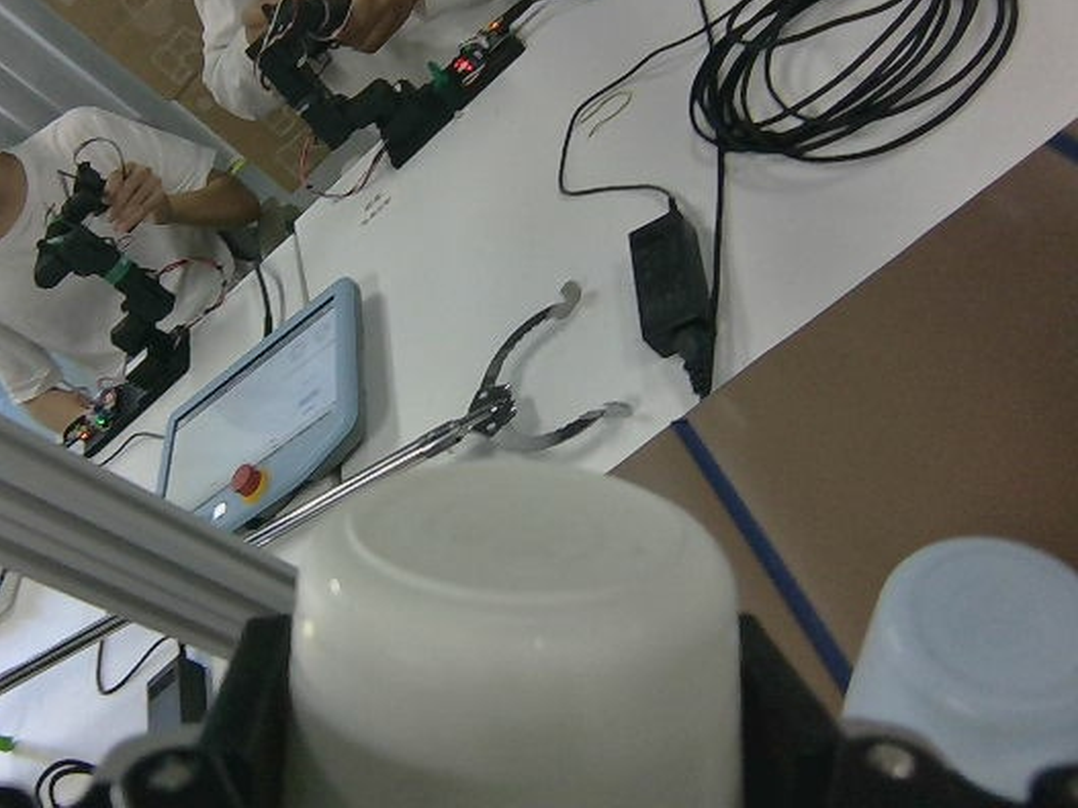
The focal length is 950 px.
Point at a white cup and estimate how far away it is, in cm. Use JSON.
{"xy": [516, 629], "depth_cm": 10.5}
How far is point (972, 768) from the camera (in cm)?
26.3
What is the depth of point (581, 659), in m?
0.105
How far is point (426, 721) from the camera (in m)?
0.105
